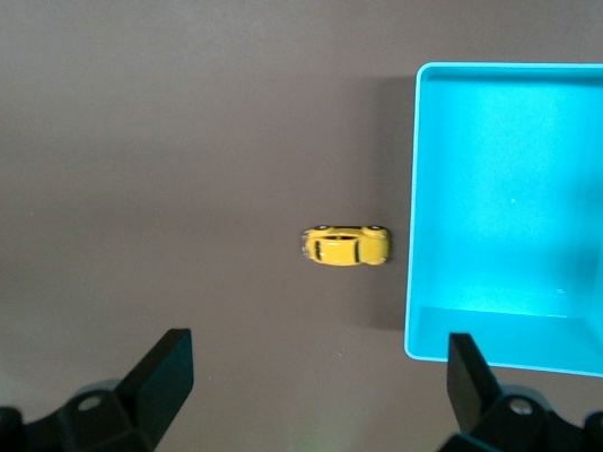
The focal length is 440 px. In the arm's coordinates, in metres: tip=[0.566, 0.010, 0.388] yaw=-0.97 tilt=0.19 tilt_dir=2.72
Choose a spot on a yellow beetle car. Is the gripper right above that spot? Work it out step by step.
Yellow beetle car: at (331, 245)
Going straight down, the gripper lands at: (391, 164)
Error right in the picture ≈ -0.071 m
Error up in the picture ≈ -0.099 m
Picture right, in the arm's axes = (cos(yaw), sin(yaw)) = (cos(-0.97), sin(-0.97)) = (0.565, -0.825)
Picture up, in the arm's axes = (-sin(yaw), cos(yaw)) = (0.825, 0.565)
Move = error right · picture right + error up · picture up = -0.071 · (0.565, -0.825) + (-0.099) · (0.825, 0.565) = (-0.122, 0.003) m
Goal = tip + move = (0.566, 0.010) + (-0.122, 0.003) = (0.444, 0.013) m
Length of the move = √((-0.122)² + 0.003²) = 0.122 m
Lined up (within 0.02 m)? 0.122 ≥ 0.02, so no
